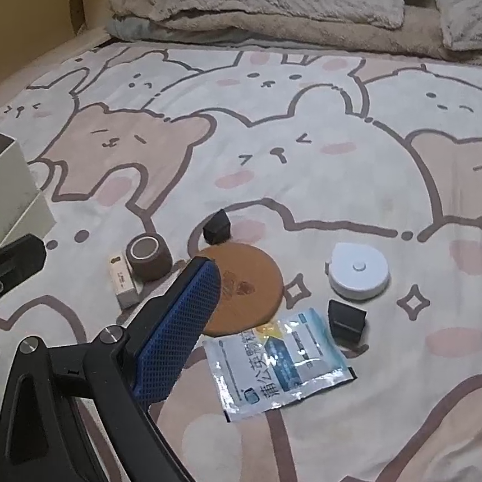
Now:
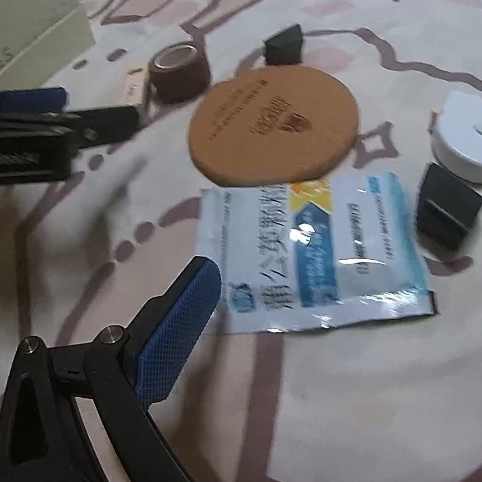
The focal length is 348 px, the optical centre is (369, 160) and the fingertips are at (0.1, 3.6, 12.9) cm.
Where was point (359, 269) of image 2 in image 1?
[308, 365]
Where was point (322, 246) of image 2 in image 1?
[285, 358]
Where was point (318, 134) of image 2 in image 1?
[261, 293]
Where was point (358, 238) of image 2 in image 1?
[302, 349]
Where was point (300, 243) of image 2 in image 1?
[272, 359]
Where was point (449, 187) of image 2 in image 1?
[344, 311]
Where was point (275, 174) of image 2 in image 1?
[243, 324]
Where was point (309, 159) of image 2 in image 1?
[260, 311]
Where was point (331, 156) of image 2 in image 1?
[272, 305]
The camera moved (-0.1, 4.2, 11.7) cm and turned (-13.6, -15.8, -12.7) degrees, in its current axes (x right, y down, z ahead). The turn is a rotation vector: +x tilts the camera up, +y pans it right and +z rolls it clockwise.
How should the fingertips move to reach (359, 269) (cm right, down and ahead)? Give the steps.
Same point in image 1: (308, 365)
Lens distortion: too large to triangulate
Depth ~ 13.0 cm
Right of the camera = (x - centre x) * depth / focal length = (359 - 369) * 13.0 / 348 = -0.4 cm
Down from the camera = (y - centre y) * depth / focal length = (269 - 160) * 13.0 / 348 = 4.1 cm
From the fingertips = (right, down, depth) - fingertips = (-0.4, 4.1, 13.0) - (0.1, 3.6, 12.9) = (-0.5, 0.5, 0.1) cm
Between the fingers? yes
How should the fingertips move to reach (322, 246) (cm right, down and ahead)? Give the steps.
Same point in image 1: (285, 358)
Lens distortion: too large to triangulate
Depth ~ 13.4 cm
Right of the camera = (x - centre x) * depth / focal length = (322 - 369) * 13.4 / 348 = -1.8 cm
Down from the camera = (y - centre y) * depth / focal length = (246 - 160) * 13.4 / 348 = 3.3 cm
From the fingertips = (right, down, depth) - fingertips = (-1.8, 3.3, 13.4) - (0.1, 3.6, 12.9) = (-1.9, -0.3, 0.5) cm
Between the fingers? maybe
